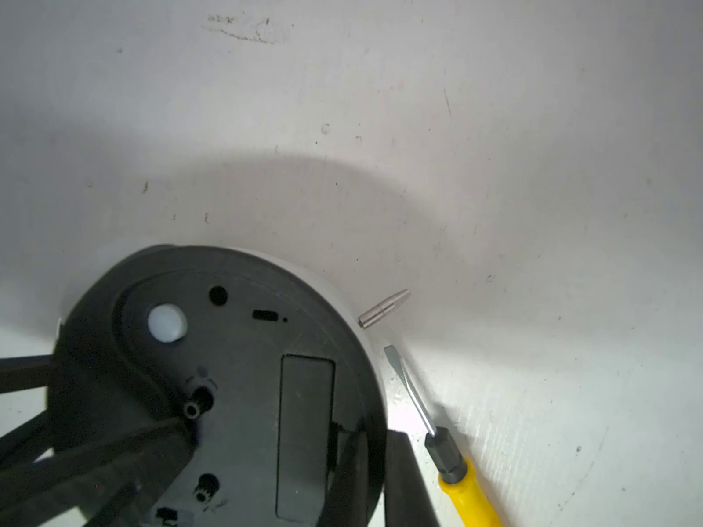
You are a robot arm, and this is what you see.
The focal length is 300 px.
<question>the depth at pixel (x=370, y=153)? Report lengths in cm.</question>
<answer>12.8</answer>
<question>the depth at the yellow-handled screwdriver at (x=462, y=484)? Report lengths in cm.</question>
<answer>13.4</answer>
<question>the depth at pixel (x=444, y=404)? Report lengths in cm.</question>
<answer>13.8</answer>
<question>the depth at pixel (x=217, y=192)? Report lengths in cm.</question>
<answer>13.5</answer>
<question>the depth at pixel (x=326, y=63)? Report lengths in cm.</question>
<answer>12.6</answer>
